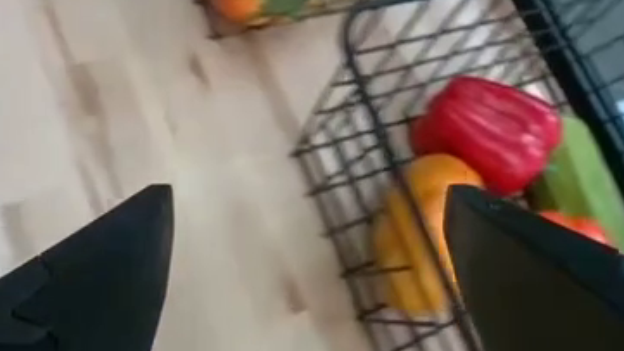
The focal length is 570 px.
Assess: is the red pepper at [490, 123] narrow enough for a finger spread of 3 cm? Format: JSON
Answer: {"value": false}
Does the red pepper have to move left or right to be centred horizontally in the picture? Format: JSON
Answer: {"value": "left"}
